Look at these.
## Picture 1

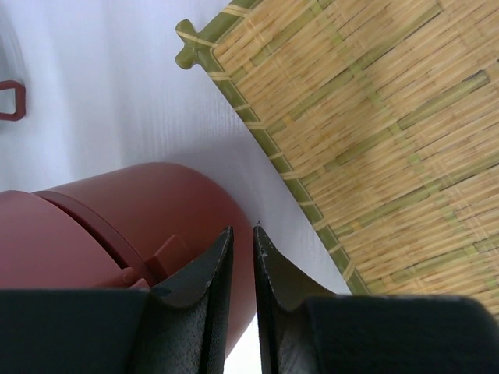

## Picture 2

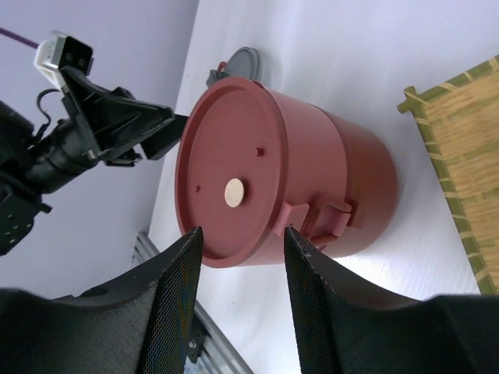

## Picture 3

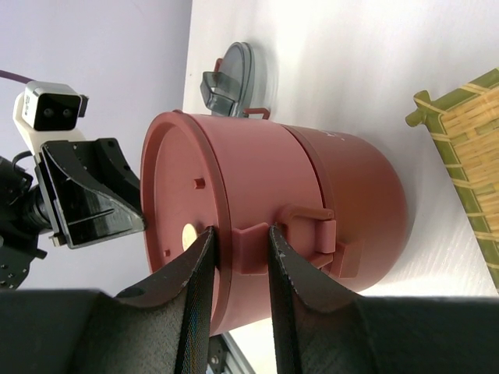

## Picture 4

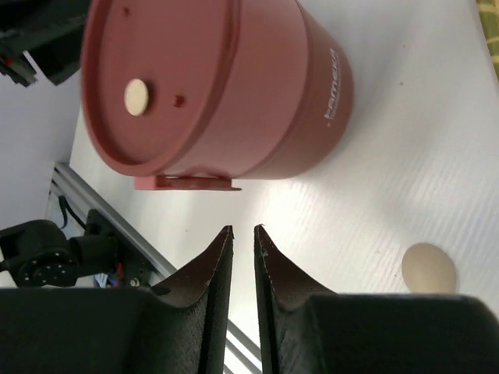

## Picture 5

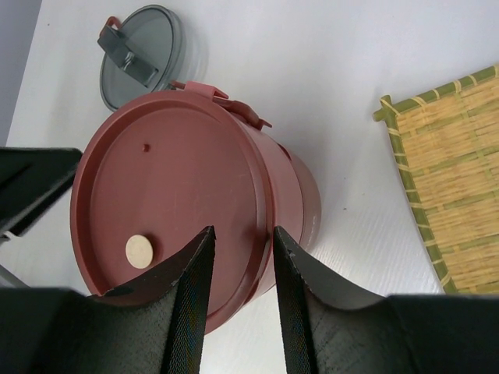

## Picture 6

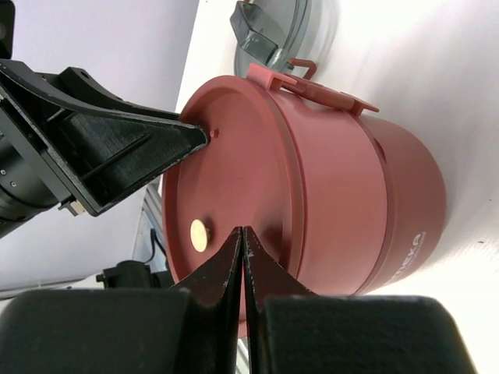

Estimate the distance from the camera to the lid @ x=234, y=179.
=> Estimated at 6.7 inches.
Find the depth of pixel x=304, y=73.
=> 13.3 inches from the camera.
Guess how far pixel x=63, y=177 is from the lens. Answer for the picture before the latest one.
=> It's roughly 9.0 inches from the lens.
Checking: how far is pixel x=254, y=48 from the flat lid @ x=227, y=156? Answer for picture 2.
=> Straight line: 13.0 inches.
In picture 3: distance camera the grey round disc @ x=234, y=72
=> About 16.6 inches.
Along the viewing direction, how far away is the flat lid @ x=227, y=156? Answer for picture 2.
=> It's about 9.5 inches away.
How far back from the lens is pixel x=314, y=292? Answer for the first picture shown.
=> Estimated at 3.1 inches.
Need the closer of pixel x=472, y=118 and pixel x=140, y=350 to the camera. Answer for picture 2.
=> That's pixel x=140, y=350.
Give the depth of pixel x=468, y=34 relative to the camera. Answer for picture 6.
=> Approximately 8.5 inches.
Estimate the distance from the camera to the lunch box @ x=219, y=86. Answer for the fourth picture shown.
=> I'd say 5.4 inches.
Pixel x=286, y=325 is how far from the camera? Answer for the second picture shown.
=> 15.2 inches or so.
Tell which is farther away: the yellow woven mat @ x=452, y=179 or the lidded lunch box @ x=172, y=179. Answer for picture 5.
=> It would be the yellow woven mat.
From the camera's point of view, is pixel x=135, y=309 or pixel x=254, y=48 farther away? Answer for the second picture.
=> The farther one is pixel x=254, y=48.
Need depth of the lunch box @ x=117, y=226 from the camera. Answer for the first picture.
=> The camera is 5.4 inches from the lunch box @ x=117, y=226.
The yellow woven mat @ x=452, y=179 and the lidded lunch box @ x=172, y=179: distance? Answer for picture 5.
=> About 9.0 inches, straight-line.
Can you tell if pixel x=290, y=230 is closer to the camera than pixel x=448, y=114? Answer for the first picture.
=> no
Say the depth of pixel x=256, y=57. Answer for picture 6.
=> That's 13.2 inches.
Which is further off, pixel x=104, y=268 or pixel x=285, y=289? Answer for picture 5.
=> The more distant is pixel x=104, y=268.
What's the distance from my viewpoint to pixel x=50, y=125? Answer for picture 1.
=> Estimated at 11.0 inches.
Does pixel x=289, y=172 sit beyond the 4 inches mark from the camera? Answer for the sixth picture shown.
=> yes
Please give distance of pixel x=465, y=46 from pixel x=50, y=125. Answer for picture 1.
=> Somewhere around 12.4 inches.
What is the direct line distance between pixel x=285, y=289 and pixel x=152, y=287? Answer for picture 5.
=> roughly 2.0 inches
